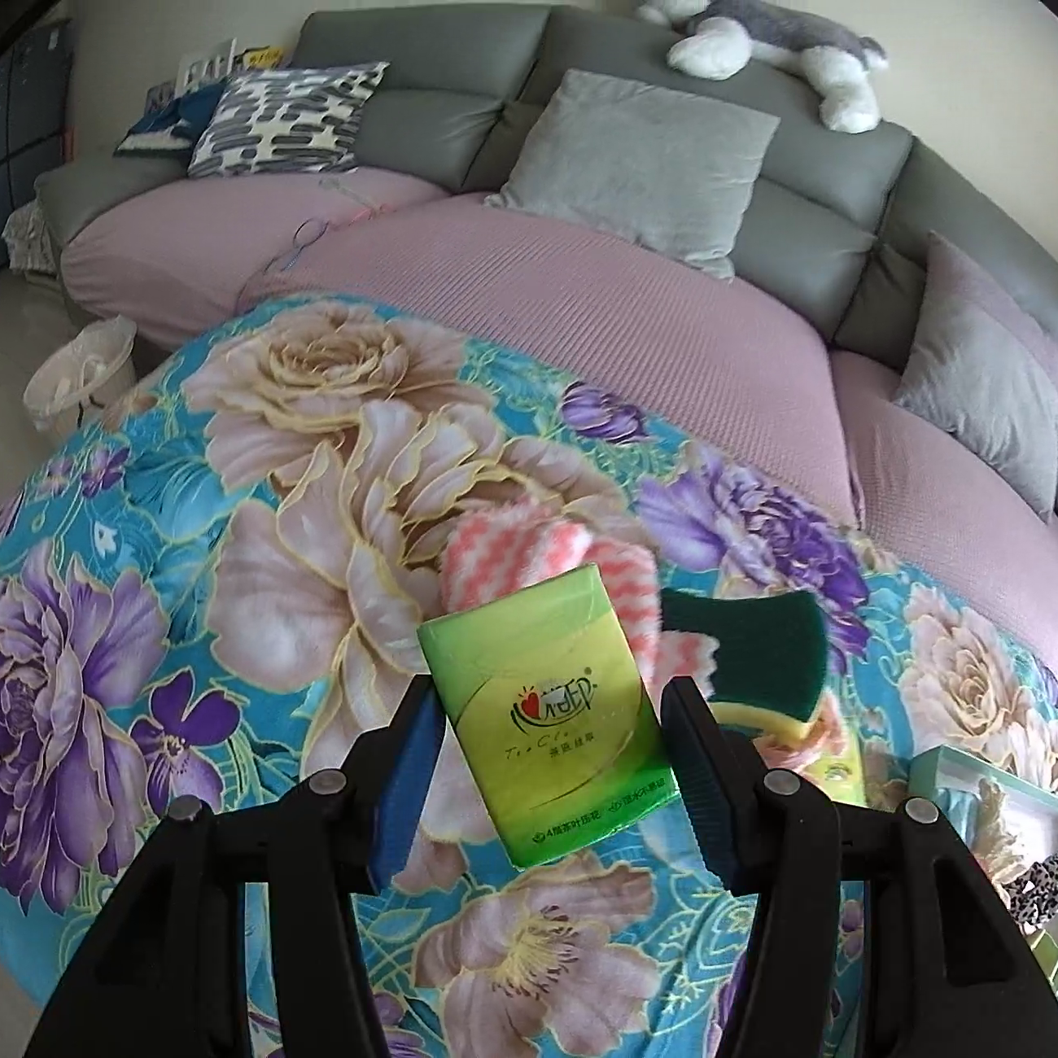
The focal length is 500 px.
From the camera, how far is the floral blanket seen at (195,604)? The distance between the lens and the floral blanket is 21.9 cm.
Estimate the green tissue pack's real width, not how big it looks in the image. The real-world width of the green tissue pack is close to 4.4 cm.
What distance is there between the floral blanket seen at (195,604) and the green tissue pack seen at (539,684)? The estimated distance from the green tissue pack seen at (539,684) to the floral blanket seen at (195,604) is 21.8 cm.
